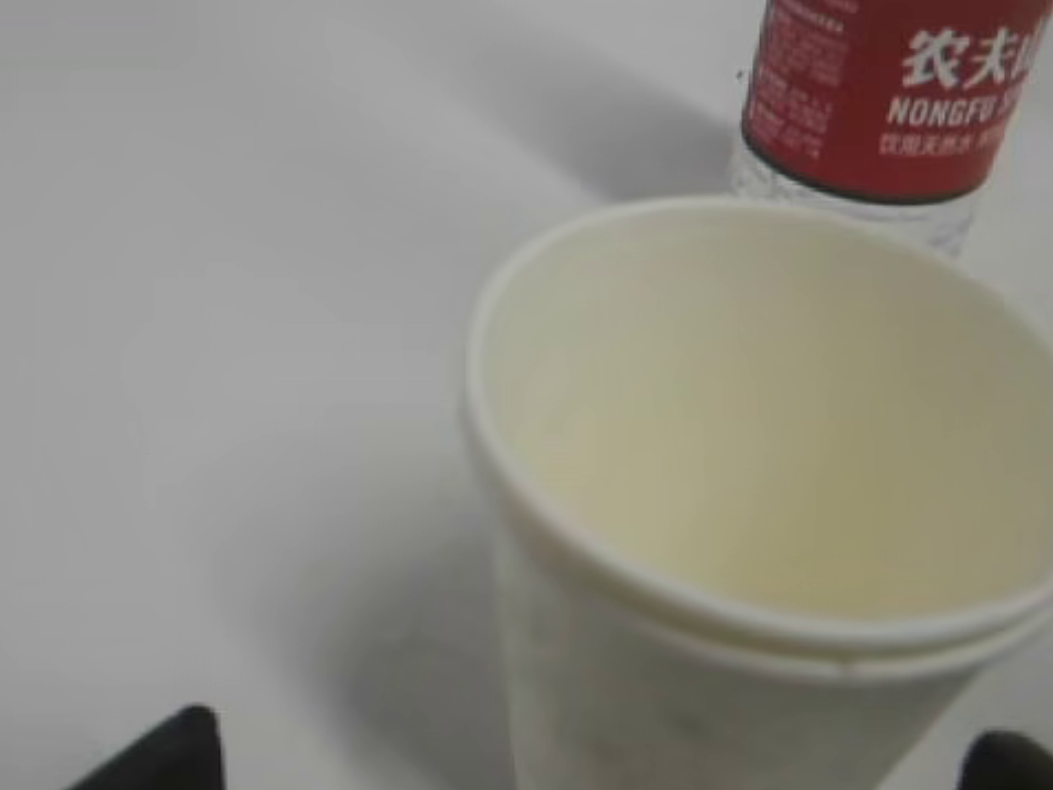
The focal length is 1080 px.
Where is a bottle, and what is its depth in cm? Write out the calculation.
Position in the image: (881, 95)
Edges: (759, 55), (1005, 126)
Apparent size = sqrt((1005 - 759)^2 + (126 - 55)^2) = 256 px
Actual size ≈ 6.0 cm
Depth = focal length * actual size / apparent size = 1080 * 6.0 / 256 = 25.3 cm
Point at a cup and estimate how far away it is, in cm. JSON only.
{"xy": [760, 656], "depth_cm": 10.6}
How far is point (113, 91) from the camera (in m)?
0.336
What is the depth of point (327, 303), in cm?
26.6
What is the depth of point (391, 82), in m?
0.361
